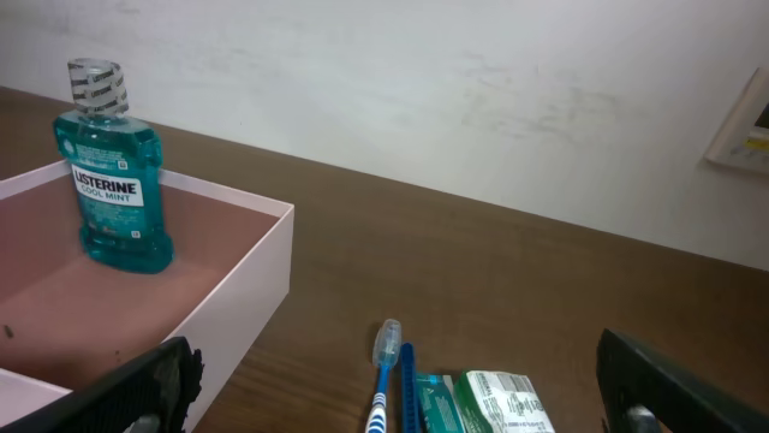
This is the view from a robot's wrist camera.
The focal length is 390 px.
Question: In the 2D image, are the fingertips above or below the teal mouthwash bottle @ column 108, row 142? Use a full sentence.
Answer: The fingertips appear below the teal mouthwash bottle @ column 108, row 142 in the 2D image.

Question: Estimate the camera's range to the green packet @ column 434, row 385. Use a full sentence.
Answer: The range from the camera to the green packet @ column 434, row 385 is 29.2 cm.

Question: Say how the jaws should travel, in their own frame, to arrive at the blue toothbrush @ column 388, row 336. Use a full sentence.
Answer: Using the gripper's own axes, the move from the fingertips to the blue toothbrush @ column 388, row 336 is 0.5 cm to the right, 14.5 cm down and 17.1 cm forward.

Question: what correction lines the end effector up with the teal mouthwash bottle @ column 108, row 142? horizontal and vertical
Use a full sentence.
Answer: Centering the claw on the teal mouthwash bottle @ column 108, row 142 means moving it 20.2 cm to the left and 0.2 cm up.

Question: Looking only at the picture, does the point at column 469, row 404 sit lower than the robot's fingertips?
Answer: Yes.

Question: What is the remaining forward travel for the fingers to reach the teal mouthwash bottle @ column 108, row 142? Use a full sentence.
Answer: Along the tool axis, the teal mouthwash bottle @ column 108, row 142 sits beyond the tool tip by 20.7 cm.

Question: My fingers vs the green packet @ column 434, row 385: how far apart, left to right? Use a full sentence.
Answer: With respect to the gripper tips, the lateral displacement of the green packet @ column 434, row 385 is 3.9 cm to the right.

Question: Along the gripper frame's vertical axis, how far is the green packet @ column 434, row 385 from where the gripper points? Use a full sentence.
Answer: In the gripper's frame, the green packet @ column 434, row 385 sits relative to its pointing line, up or down, at 16.6 cm down.

